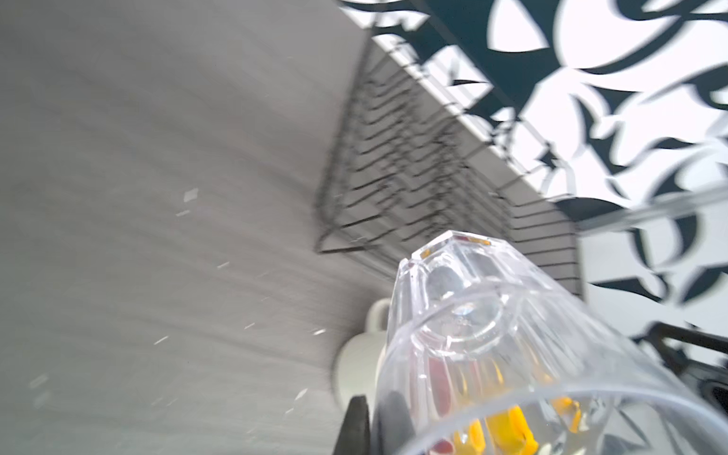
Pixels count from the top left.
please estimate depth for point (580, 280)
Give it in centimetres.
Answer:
approx. 76.4 centimetres
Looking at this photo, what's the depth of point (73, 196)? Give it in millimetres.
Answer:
approx. 251 millimetres
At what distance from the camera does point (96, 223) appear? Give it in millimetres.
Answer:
approx. 254 millimetres
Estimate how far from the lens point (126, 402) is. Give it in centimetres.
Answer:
approx. 23.6 centimetres
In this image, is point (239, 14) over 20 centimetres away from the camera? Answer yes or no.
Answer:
yes
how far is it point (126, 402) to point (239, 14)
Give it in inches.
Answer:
approx. 15.1 inches
